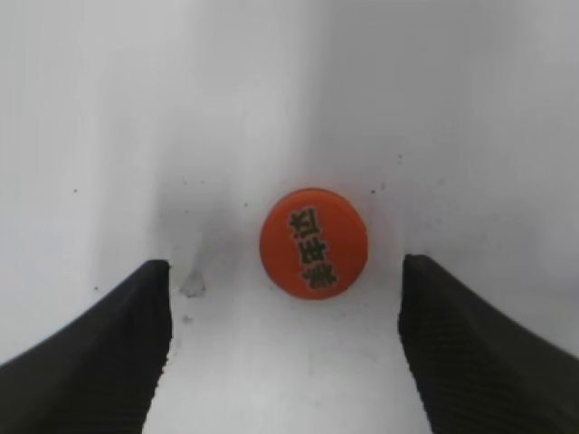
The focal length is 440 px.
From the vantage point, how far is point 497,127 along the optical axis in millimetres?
115

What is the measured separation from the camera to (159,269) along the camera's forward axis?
11.0 centimetres

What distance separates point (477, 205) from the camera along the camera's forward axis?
11.8 cm

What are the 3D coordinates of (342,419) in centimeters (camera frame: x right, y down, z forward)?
(1.5, 6.3, 12.9)

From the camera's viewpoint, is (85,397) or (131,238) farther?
(131,238)

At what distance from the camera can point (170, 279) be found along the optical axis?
12.7 cm

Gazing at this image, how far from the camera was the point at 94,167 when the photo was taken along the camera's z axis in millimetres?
124

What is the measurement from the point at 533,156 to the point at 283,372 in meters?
0.09

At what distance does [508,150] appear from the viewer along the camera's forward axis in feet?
0.38

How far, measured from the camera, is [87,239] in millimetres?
127

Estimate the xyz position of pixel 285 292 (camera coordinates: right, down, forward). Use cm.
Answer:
(-0.2, 2.6, 12.5)

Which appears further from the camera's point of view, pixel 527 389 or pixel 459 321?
pixel 459 321

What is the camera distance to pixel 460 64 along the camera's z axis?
0.11 meters

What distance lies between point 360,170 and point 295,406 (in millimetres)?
71

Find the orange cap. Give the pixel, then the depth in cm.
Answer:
[314, 243], 11.0 cm

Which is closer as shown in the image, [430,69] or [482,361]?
[482,361]

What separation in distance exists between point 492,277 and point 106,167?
11.0cm
